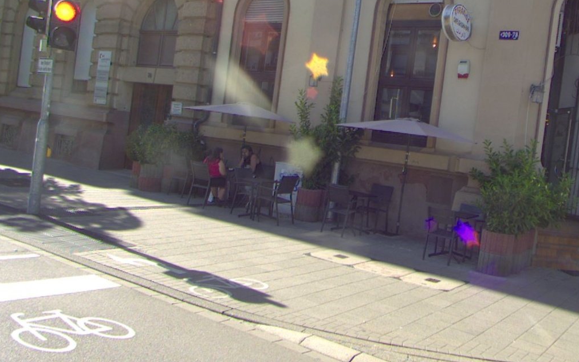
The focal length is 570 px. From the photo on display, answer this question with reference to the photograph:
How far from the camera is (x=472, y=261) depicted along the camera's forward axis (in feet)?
29.2

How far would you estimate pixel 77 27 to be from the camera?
897 cm

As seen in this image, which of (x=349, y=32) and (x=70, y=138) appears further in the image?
(x=70, y=138)

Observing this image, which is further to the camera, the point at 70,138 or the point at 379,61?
the point at 70,138

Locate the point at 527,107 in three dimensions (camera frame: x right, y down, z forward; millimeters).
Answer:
(4143, -1227, 9376)

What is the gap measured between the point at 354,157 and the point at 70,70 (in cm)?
1139

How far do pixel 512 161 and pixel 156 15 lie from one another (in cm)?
1126

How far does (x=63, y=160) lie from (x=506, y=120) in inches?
541

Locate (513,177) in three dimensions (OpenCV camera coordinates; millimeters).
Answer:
(3828, -55, 9239)

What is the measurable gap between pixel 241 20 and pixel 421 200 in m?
6.43

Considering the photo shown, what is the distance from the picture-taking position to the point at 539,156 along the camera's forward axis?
31.1ft

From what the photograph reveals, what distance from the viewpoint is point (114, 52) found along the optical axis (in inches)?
660

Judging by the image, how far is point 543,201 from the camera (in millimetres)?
8558

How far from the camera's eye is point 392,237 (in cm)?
1055

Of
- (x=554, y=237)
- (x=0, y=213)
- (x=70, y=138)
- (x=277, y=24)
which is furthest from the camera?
(x=70, y=138)

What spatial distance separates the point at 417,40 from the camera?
1106cm

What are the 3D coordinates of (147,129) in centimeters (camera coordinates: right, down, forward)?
(-325, -116, 1375)

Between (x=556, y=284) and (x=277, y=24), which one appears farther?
(x=277, y=24)

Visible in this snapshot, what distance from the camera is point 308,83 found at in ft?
40.6

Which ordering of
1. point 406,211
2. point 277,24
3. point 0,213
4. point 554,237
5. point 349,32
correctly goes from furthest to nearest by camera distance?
point 277,24
point 349,32
point 406,211
point 554,237
point 0,213

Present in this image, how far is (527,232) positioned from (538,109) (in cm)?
244

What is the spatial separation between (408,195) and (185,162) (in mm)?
4960

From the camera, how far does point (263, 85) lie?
1374 cm
